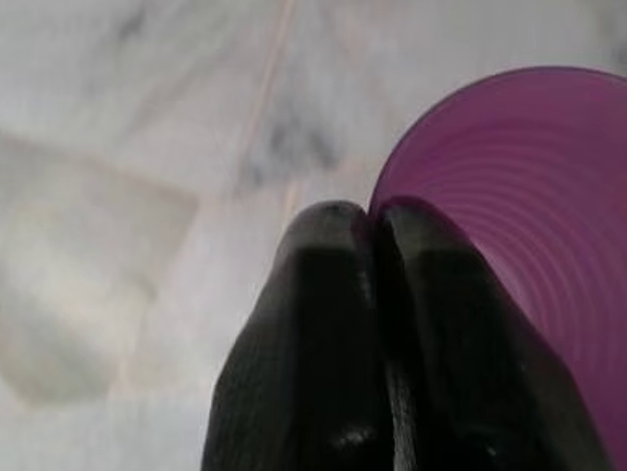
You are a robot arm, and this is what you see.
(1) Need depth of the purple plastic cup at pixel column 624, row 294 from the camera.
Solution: Around 12.9 cm.
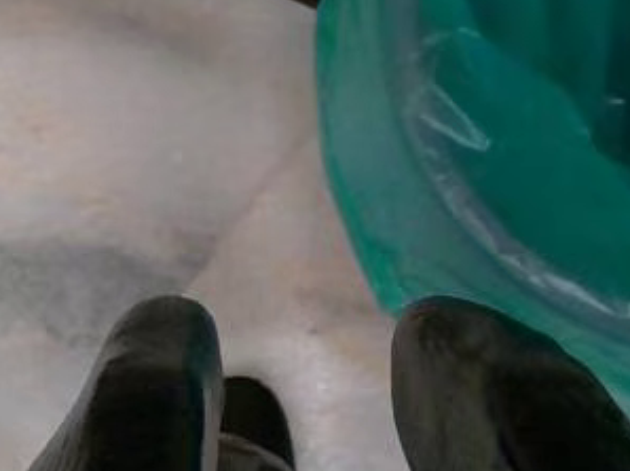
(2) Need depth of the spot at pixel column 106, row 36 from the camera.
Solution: Around 64.5 cm.
